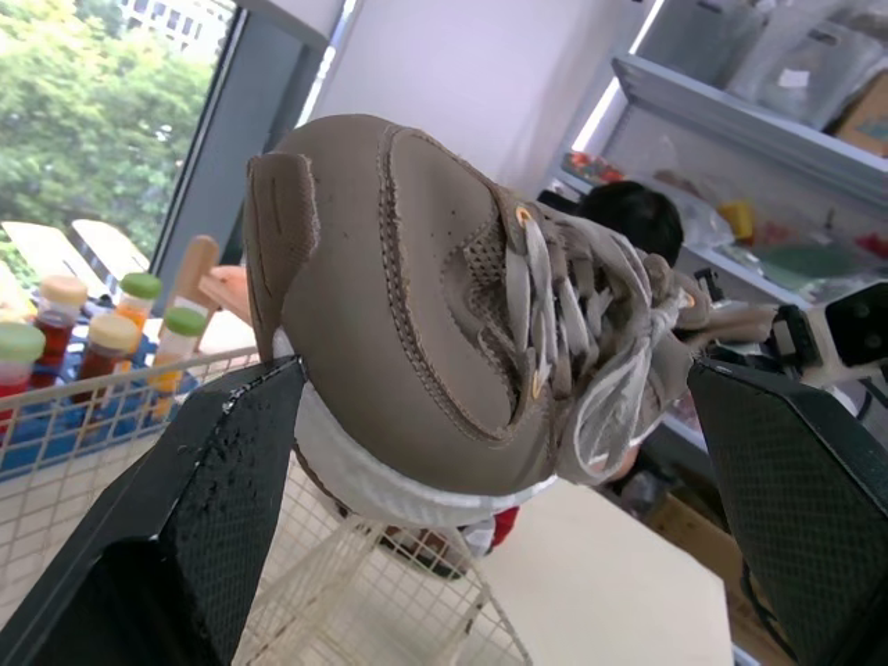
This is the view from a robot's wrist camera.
grip width for the shoe located at <476, 329>: 9.3 cm
